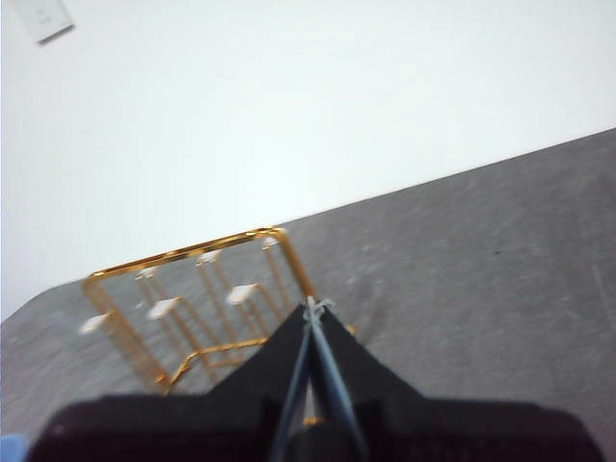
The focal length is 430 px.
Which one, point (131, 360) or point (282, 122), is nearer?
point (131, 360)

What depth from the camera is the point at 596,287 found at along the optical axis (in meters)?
0.418

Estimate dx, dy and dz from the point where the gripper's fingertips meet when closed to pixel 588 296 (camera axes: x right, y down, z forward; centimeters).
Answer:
(25.7, 3.4, 28.9)

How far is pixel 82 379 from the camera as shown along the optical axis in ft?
2.038

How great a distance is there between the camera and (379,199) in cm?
79.5

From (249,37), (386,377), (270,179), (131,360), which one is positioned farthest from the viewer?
(270,179)

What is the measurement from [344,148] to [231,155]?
0.217 metres

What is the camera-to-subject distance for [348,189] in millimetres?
824

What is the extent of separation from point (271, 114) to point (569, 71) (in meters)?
0.479

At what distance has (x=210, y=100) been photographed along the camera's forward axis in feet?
2.569

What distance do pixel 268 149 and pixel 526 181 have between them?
442 mm

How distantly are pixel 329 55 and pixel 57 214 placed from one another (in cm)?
68.0

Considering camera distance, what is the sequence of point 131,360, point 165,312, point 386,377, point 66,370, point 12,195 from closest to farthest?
1. point 386,377
2. point 165,312
3. point 131,360
4. point 66,370
5. point 12,195

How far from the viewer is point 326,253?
0.686m

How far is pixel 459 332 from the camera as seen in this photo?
1.421 feet

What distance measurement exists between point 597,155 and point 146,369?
2.234ft

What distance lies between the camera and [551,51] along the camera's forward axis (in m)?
0.652

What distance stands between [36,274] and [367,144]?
0.851 meters

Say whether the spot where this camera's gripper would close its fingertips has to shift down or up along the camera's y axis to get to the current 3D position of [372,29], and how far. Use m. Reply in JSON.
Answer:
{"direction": "up", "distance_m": 0.344}

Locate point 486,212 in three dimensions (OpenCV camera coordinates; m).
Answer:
(0.242, -0.025, 0.616)

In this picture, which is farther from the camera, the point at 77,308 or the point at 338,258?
the point at 77,308

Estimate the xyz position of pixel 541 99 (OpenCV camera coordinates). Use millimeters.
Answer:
(356, -205, 688)

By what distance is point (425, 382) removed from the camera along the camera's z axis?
0.394 meters

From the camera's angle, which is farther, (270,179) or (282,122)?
(270,179)

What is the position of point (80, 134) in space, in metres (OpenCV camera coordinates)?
(-0.458, -0.186, 0.849)

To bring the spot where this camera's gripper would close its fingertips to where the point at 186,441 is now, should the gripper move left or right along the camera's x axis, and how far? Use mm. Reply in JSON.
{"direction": "left", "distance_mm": 17}

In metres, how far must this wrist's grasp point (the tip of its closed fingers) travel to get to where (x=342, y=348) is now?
0.025
